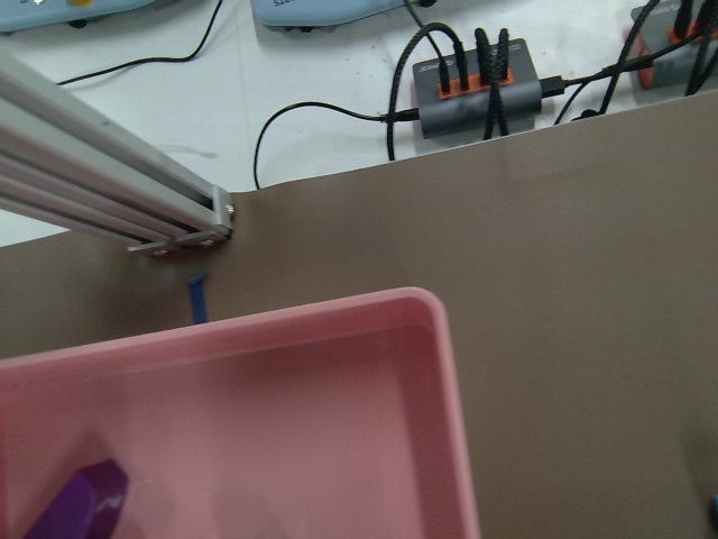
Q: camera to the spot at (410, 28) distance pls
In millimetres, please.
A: roughly 466 millimetres
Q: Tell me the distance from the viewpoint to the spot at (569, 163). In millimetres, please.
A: roughly 315 millimetres
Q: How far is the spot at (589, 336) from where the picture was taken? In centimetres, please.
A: roughly 29.9 centimetres
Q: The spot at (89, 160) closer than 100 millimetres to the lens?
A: nope
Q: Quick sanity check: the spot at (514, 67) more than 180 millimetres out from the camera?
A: yep
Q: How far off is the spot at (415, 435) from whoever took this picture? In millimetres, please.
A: roughly 307 millimetres
